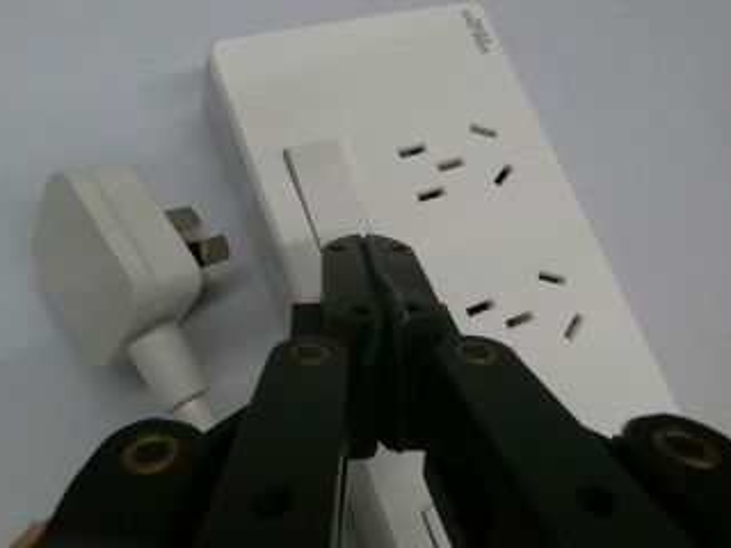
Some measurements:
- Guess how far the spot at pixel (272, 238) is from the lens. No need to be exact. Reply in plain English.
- About 11 centimetres from the camera.
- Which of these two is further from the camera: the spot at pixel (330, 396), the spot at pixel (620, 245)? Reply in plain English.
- Looks like the spot at pixel (620, 245).
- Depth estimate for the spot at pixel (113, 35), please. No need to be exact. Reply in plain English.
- It's 14 centimetres away.
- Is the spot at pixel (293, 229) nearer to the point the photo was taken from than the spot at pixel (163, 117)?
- yep
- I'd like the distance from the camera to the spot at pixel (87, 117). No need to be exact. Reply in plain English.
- Around 13 centimetres.
